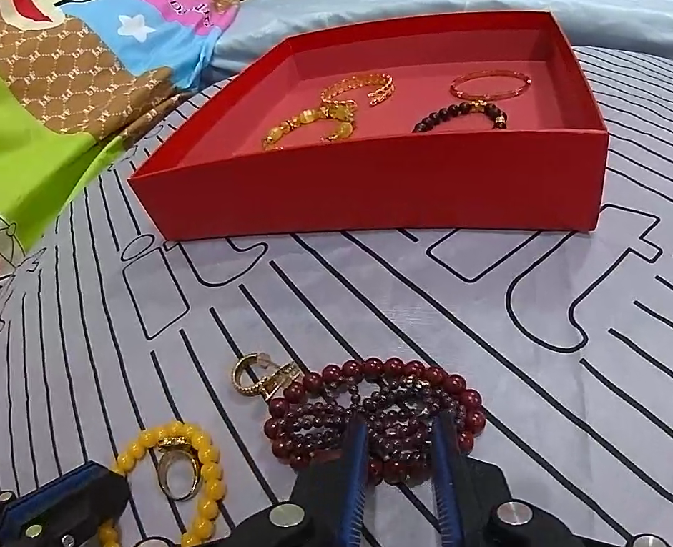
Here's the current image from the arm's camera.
[INFO] camera range to the point at 542,300: 15.7 cm
[INFO] nearest to cam (the point at 81,516|the point at 361,214): the point at 81,516
[INFO] the point at 571,232 depth from viewpoint: 17.7 cm
[INFO] the shallow red cardboard box at 370,191 depth from viewpoint: 19.4 cm
[INFO] viewer distance to the point at 303,259: 21.4 cm
